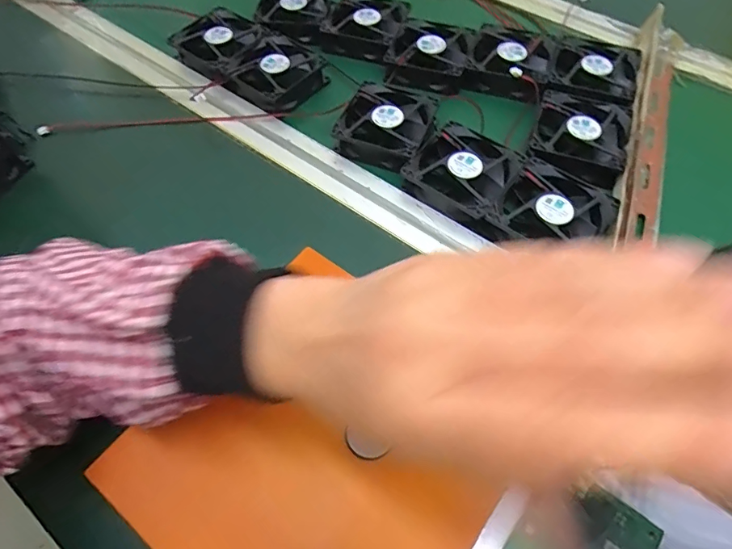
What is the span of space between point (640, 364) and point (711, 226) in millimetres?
466

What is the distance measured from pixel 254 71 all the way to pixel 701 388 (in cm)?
46.3

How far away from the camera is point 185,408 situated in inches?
9.66

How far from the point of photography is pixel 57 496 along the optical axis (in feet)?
0.906

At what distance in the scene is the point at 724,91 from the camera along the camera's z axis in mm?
450

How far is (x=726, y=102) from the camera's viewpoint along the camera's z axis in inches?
17.43

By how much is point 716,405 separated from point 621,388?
0.017 m

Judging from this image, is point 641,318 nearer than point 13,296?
Yes

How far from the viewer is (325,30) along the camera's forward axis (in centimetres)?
47.3

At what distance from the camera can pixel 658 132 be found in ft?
1.377

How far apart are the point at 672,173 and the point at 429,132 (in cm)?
25.7

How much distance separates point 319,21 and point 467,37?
6.22 inches

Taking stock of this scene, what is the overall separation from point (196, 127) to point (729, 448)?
1.584 feet

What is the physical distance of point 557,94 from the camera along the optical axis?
1.388 feet

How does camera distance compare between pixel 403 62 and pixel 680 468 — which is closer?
pixel 680 468

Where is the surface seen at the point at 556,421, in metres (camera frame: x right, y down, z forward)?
(0.043, 0.033, 0.102)

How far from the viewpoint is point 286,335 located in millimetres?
185

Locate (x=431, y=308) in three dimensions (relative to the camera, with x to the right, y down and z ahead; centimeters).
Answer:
(1.9, 1.0, 13.2)

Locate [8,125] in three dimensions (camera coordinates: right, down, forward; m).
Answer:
(-0.331, -0.138, 0.418)

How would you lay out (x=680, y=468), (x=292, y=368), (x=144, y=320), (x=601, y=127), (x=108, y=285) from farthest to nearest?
(x=601, y=127) > (x=108, y=285) > (x=144, y=320) > (x=292, y=368) > (x=680, y=468)

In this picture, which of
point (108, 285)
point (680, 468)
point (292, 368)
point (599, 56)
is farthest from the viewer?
point (599, 56)

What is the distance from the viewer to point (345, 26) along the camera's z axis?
1.583 ft

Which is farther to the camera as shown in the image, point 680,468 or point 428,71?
point 428,71
